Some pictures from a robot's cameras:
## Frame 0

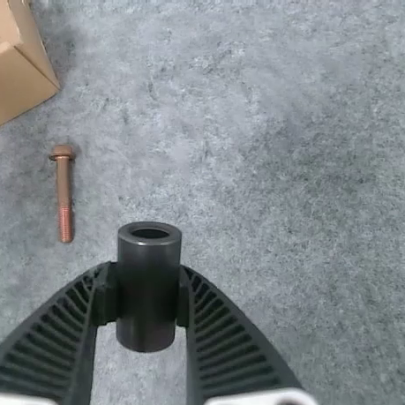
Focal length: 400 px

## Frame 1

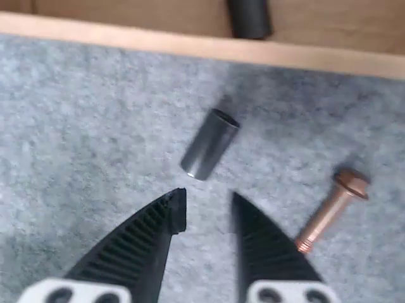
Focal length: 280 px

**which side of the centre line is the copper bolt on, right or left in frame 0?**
left

